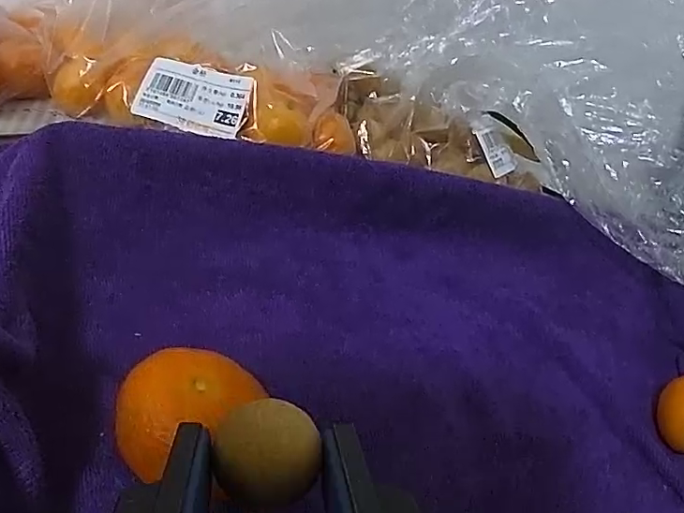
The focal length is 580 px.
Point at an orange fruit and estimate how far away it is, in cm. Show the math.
Position in the image: (177, 386)
Edges: (118, 445), (229, 358)
Size in the image = √((229 - 118)² + (445 - 358)²) = 141 px
True size ≈ 3.6 cm
Distance = focal length × true size / size in the image = 580 × 3.6 / 141 = 14.8 cm
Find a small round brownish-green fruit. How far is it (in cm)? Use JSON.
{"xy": [265, 457], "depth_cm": 11.2}
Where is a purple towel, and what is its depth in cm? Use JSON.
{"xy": [495, 347], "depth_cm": 22.4}
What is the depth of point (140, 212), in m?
0.22
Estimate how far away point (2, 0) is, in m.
0.30
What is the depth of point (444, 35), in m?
0.31
